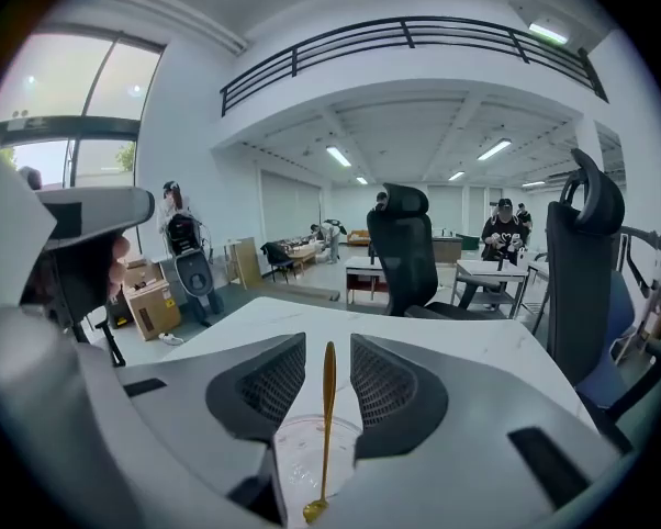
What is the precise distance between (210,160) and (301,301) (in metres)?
2.704

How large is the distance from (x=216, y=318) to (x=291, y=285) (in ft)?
4.008

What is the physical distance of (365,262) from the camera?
1788mm

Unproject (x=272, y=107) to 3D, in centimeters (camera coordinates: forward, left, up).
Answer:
(146.0, 70.7, 191.0)

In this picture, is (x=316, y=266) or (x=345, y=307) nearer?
(x=345, y=307)

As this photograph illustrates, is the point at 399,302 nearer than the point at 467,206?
Yes

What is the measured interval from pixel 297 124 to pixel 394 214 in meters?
2.525

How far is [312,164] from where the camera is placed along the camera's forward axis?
4.116 m

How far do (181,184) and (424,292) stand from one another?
311.4cm

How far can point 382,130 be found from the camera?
230.0 cm

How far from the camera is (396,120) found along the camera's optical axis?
6.378 ft

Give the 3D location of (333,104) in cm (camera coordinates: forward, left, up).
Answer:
(164.5, -3.8, 211.2)

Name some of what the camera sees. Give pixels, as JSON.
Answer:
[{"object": "thin gold spoon", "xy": [327, 416]}, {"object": "clear plastic cup", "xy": [298, 461]}]

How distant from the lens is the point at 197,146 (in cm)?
179.1

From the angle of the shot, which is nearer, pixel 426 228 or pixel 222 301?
pixel 426 228

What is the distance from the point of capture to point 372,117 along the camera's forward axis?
1.948 meters

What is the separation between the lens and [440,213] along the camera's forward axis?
5.131 metres

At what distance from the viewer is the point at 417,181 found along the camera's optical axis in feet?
16.605
